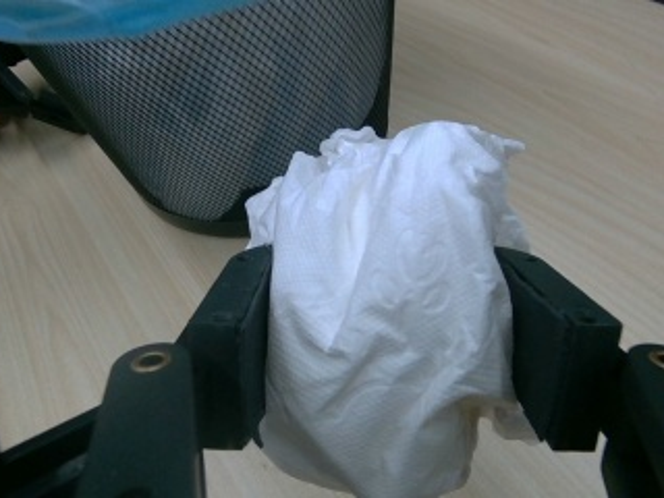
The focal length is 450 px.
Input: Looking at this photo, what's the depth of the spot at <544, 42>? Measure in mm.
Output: I'd estimate 374 mm.
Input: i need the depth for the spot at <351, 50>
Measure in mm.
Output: The spot at <351, 50> sits about 232 mm away.
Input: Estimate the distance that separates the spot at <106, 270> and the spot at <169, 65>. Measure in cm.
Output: roughly 14.4 cm
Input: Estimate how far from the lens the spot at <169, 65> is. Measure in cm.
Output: Somewhere near 19.5 cm.
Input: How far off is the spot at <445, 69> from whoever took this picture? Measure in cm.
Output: It's about 36.5 cm away.
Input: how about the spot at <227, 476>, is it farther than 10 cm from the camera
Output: Yep.
